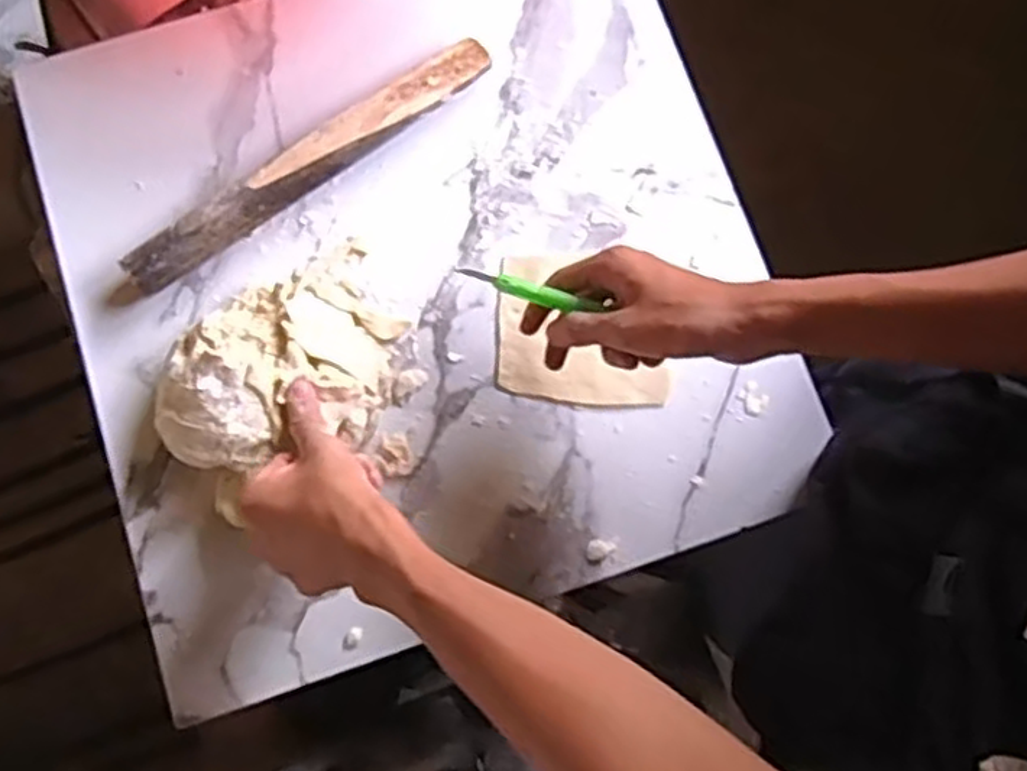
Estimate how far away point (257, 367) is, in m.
0.568
